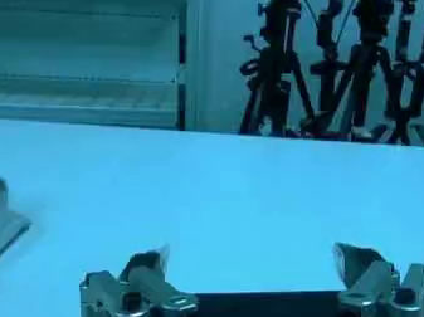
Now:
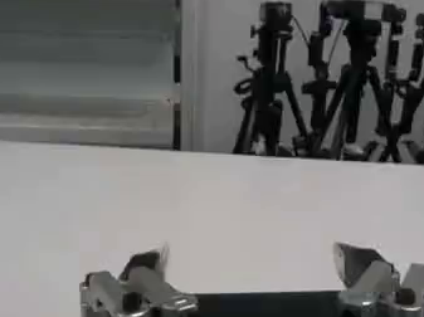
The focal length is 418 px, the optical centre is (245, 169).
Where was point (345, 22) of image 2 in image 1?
[355, 0]
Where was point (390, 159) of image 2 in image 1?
[399, 142]
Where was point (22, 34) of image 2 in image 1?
[21, 10]
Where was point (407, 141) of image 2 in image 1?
[416, 125]
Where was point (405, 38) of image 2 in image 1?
[417, 18]
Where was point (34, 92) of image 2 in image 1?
[35, 71]
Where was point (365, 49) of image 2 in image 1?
[376, 29]
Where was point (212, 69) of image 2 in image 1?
[216, 49]
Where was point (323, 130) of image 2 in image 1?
[331, 112]
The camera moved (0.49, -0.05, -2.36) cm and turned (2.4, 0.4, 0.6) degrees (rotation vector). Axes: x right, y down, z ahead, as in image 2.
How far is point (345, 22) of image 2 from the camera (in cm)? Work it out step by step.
In image 1: (355, 0)
Lens distortion: small
Without the rotation = (355, 0) rotated by (-2.4, -0.4, -0.6) degrees = (349, 19)
Disparity in x = 349 − 345 = 4 px, too small to triangulate
Depth ≈ 118.9 cm
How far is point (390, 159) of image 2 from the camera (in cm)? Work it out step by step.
In image 1: (399, 142)
Lens distortion: small
Without the rotation = (399, 142) rotated by (-2.4, -0.4, -0.6) degrees = (395, 158)
Disparity in x = 395 − 390 = 5 px, too small to triangulate
Depth ≈ 131.3 cm
